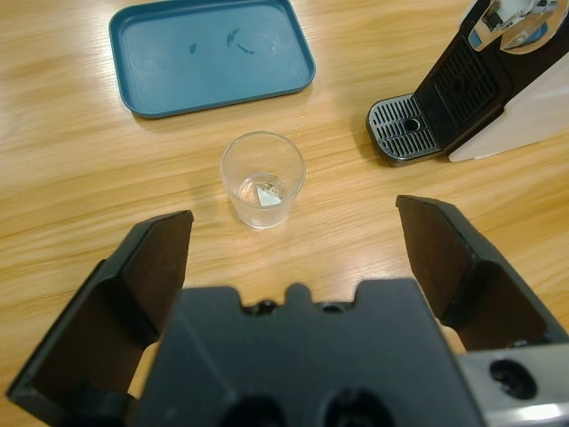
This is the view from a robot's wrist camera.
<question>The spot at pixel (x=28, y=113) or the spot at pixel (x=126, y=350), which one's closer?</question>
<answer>spot at pixel (x=126, y=350)</answer>
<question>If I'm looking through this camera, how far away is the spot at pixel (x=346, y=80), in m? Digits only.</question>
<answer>0.358</answer>
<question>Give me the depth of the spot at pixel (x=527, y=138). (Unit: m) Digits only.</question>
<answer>0.332</answer>
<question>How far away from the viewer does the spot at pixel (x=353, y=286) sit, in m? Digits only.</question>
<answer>0.292</answer>
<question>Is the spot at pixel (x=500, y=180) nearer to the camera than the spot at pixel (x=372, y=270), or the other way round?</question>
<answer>spot at pixel (x=372, y=270)</answer>
